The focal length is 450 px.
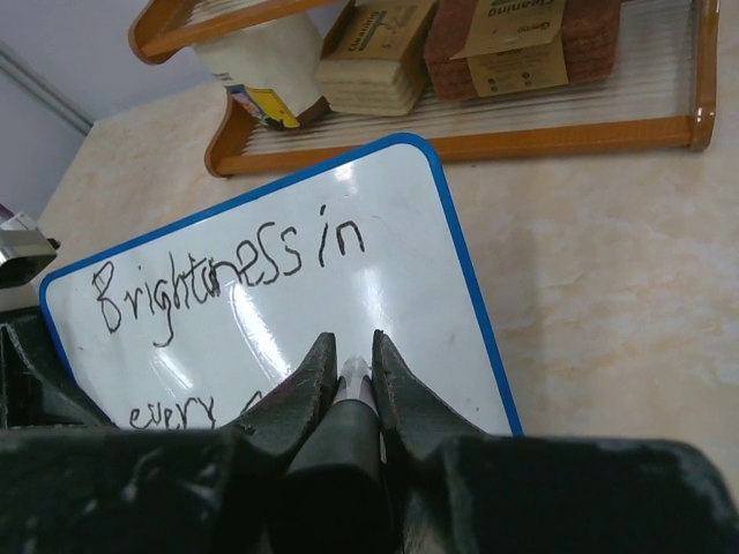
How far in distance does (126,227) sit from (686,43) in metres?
0.656

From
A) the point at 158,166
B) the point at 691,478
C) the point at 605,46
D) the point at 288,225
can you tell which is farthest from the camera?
the point at 158,166

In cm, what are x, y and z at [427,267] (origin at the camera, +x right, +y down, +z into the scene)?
(3.0, -0.7, 23.7)

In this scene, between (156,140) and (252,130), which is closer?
(252,130)

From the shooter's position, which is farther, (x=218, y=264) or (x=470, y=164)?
(x=470, y=164)

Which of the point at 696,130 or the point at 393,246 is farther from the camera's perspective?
the point at 696,130

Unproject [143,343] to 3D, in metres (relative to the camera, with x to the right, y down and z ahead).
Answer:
(-0.155, 0.043, 0.309)

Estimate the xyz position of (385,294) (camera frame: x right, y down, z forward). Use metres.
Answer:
(0.008, 0.008, 0.247)

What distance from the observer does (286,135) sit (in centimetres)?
53.7

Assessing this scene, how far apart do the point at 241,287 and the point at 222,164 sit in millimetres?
314

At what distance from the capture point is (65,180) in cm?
78.7

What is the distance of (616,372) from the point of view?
28.0 centimetres

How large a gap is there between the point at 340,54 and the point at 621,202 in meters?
0.299

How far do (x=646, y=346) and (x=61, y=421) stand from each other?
1.315 ft

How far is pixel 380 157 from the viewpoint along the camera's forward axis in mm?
241

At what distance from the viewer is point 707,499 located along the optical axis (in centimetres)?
3.6

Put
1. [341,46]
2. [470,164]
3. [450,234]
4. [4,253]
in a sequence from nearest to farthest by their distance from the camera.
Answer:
1. [450,234]
2. [4,253]
3. [470,164]
4. [341,46]

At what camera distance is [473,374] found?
0.237 m

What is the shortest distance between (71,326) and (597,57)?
1.458 ft

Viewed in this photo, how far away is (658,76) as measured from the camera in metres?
0.365

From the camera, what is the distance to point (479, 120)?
1.380 feet

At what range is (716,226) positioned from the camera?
29.5cm

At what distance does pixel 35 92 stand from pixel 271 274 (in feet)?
2.714
